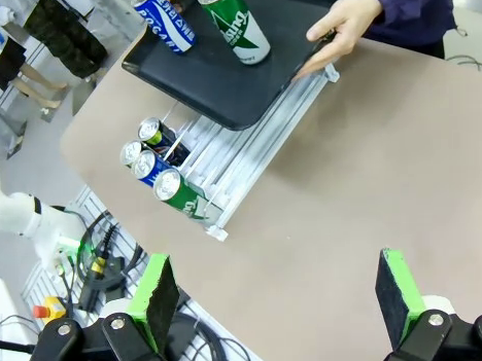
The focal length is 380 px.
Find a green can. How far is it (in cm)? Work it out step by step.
Position in the image: (173, 189)
Endpoints: (177, 209), (195, 189)
Apparent span = √((195 − 177)² + (209 − 189)²) = 27 px
True span ≈ 4.2 cm
Depth = focal length × true span / apparent span = 380 × 4.2 / 27 = 59.1 cm
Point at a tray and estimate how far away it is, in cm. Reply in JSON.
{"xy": [207, 78], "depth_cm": 59.9}
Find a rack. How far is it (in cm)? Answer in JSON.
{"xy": [226, 163], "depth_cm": 70.6}
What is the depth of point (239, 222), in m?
0.640
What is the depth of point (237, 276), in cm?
59.1
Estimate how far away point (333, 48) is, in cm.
50.4
